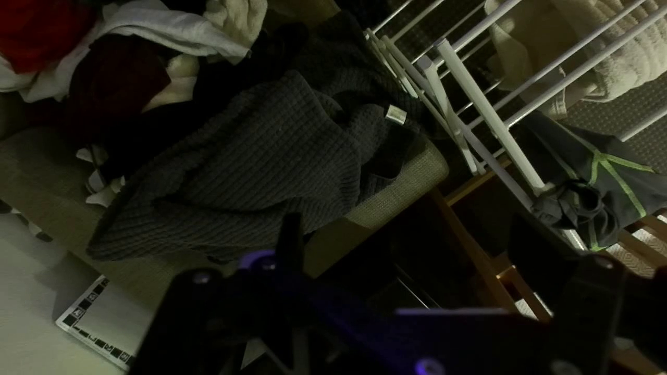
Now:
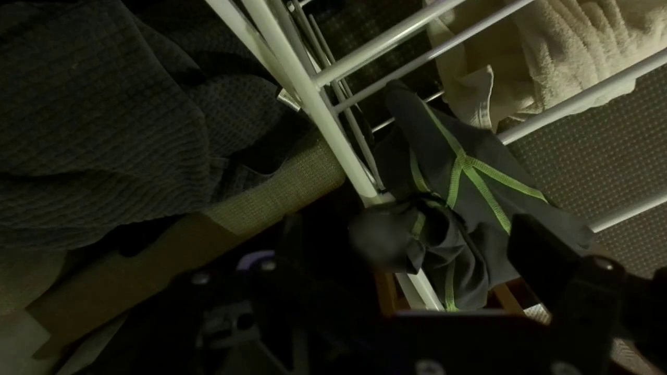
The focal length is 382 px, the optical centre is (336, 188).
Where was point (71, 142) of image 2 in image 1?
[285, 181]
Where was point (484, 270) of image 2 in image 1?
[615, 220]
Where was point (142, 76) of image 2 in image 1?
[318, 126]
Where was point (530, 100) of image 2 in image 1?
[594, 86]
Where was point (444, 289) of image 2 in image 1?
[588, 236]
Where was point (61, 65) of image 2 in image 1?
[273, 130]
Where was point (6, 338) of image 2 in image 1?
hidden
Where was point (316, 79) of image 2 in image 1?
[507, 124]
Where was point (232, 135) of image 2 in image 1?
[363, 153]
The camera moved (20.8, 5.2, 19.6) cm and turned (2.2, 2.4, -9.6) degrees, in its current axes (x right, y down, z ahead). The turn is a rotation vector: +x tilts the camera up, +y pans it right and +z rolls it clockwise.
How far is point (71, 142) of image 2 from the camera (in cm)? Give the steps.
Same point in image 1: (285, 181)
Lens distortion: small
Without the rotation = (285, 181) rotated by (-2.2, -2.4, 9.6) degrees = (269, 186)
Shift in x = 269 - 71 = 198 px
Pixels from centre = 269 - 336 = -67 px
Depth = (focal length * move right - pixels from centre * move ahead) / shift = (382 * 20.8 - (-67) * 19.6) / 198 = (7945.6 - (-1313.2)) / 198 = 9258.8 / 198 = 46.8 cm
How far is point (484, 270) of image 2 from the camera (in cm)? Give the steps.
Same point in image 1: (615, 220)
Lens distortion: small
Without the rotation = (615, 220) rotated by (-2.2, -2.4, 9.6) degrees = (583, 277)
Shift in x = 583 - 484 = 99 px
Pixels from centre = 583 - 336 = 247 px
Depth = (focal length * move right - pixels from centre * move ahead) / shift = (382 * 20.8 - 247 * 19.6) / 99 = (7945.6 - 4841.2) / 99 = 3104.4 / 99 = 31.4 cm
